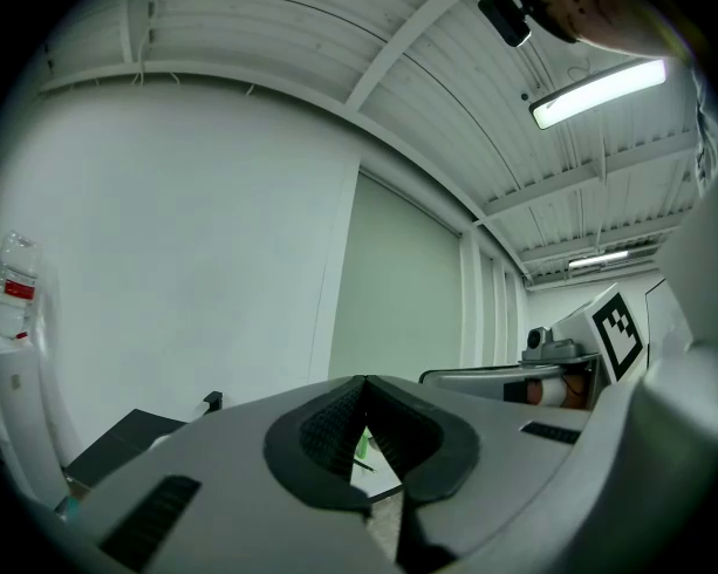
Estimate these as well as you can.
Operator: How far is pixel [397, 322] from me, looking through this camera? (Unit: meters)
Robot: 1.289 m
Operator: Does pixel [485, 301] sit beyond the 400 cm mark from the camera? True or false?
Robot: false
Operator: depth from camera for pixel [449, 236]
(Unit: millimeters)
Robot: 1909 mm
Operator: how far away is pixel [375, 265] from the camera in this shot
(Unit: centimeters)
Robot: 127.2 cm
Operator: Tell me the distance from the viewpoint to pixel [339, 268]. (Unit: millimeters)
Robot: 944 mm
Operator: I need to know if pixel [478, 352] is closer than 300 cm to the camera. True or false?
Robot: true
